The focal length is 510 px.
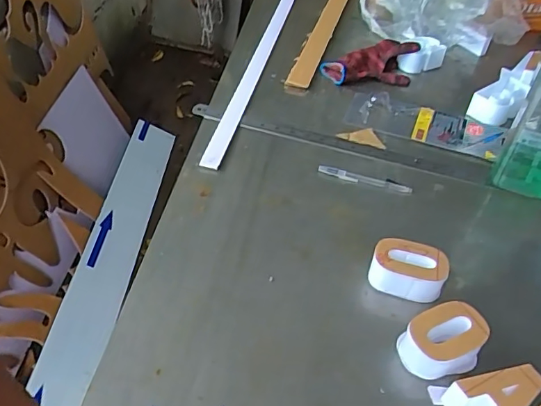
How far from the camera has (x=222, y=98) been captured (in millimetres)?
944

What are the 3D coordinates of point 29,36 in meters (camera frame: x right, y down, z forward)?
(-0.669, -0.463, 1.404)

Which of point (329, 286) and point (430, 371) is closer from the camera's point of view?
point (430, 371)

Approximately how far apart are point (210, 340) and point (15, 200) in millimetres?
1017

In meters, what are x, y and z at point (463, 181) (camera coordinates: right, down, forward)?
(0.288, -0.032, 0.755)

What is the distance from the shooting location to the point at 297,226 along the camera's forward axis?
2.209 ft

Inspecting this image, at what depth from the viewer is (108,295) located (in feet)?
4.676

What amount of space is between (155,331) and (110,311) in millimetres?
943

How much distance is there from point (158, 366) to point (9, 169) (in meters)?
1.015

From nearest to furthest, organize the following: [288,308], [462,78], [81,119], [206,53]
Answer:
[288,308] < [462,78] < [81,119] < [206,53]

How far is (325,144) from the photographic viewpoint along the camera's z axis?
80.5 cm

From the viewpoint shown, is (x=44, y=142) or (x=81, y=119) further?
(x=81, y=119)

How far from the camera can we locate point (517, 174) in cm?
74.0

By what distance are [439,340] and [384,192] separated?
26.2 cm

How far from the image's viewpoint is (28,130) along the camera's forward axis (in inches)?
55.27

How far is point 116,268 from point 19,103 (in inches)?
20.67

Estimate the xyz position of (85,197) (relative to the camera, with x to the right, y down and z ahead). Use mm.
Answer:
(-569, -18, 1557)

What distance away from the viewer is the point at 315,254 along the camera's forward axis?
2.114 ft

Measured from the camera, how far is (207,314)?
22.38 inches

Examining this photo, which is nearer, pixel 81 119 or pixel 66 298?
pixel 66 298

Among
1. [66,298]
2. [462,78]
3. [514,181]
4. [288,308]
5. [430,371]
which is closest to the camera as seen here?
[430,371]

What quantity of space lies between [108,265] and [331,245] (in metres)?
0.991

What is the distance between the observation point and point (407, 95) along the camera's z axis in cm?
97.5
